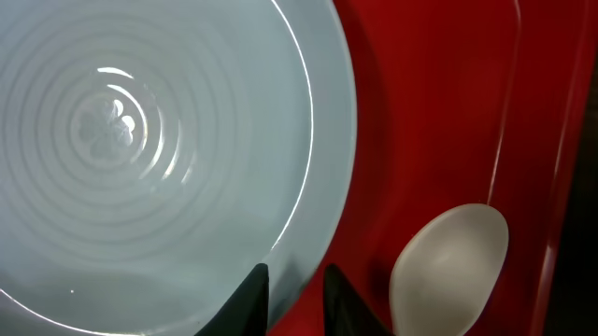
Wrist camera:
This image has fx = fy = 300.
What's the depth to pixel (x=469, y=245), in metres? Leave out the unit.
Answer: 0.100
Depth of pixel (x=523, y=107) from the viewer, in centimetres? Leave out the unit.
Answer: 10.6
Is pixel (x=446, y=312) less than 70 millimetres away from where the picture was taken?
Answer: no
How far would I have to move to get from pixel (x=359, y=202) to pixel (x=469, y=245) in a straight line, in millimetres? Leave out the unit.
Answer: 39
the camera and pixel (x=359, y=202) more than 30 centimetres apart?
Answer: no
